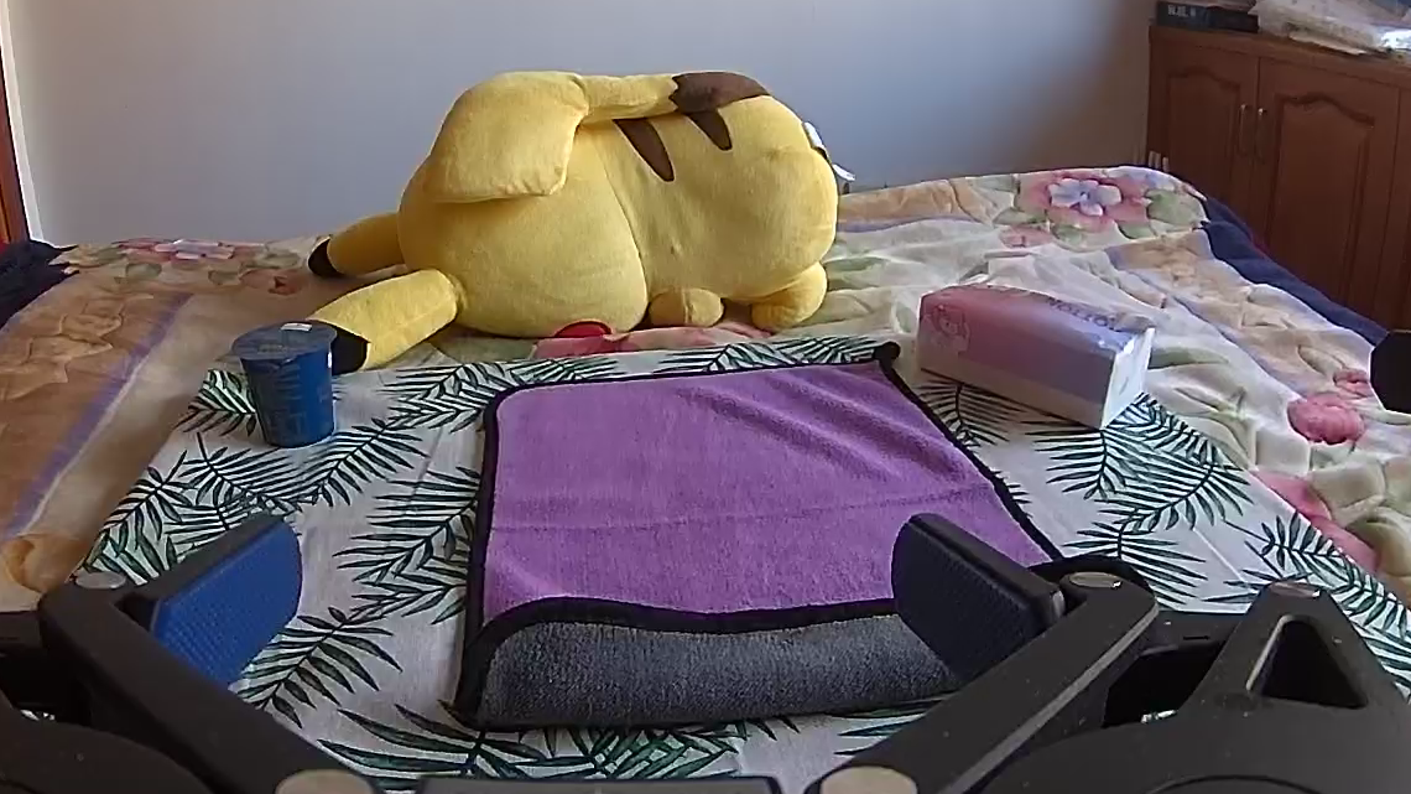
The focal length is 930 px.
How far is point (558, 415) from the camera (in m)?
0.568
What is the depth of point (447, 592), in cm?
39.4
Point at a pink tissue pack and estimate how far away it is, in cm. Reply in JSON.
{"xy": [1040, 348], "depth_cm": 53.9}
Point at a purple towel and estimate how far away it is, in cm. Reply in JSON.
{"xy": [718, 482], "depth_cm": 48.5}
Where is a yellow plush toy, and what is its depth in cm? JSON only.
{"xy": [633, 221], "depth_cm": 74.7}
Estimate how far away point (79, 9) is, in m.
1.551
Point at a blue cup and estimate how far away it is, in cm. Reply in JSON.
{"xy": [287, 378], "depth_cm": 52.7}
